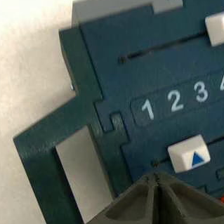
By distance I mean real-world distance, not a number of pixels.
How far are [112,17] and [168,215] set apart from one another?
96 mm

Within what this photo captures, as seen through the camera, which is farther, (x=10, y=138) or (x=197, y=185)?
(x=10, y=138)

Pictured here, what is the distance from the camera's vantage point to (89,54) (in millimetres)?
151

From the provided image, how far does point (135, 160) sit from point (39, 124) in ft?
0.167

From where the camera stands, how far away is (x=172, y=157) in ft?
0.503

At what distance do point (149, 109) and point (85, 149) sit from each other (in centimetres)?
9.6

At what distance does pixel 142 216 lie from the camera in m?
0.090

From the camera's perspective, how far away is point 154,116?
6.16 inches

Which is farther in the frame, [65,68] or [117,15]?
[65,68]

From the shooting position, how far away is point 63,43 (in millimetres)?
150

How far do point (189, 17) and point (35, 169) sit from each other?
0.109 meters

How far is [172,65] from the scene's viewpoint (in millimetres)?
157

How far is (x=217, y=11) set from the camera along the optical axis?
159 millimetres

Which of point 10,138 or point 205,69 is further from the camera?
point 10,138

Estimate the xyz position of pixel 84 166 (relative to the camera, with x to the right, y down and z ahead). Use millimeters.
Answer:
(-22, 43, 239)

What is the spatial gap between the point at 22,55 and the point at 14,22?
0.95 inches

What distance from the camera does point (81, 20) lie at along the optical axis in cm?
14.9

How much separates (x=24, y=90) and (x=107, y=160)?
108mm

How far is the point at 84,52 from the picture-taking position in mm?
151

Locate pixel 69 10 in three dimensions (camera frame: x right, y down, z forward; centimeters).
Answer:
(-3.1, -7.5, 23.4)

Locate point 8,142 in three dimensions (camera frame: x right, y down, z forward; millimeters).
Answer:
(-76, 23, 232)
